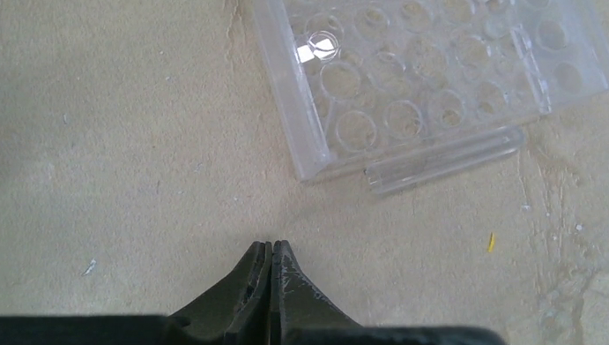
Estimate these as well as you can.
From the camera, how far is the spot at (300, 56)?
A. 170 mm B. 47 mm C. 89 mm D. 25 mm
A
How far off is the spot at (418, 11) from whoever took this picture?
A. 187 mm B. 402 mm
A
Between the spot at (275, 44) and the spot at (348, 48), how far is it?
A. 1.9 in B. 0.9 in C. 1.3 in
C
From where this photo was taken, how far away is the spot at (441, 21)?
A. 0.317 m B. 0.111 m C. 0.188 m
C
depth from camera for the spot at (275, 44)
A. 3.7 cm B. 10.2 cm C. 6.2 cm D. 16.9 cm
D
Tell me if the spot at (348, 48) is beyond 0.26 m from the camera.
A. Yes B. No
B
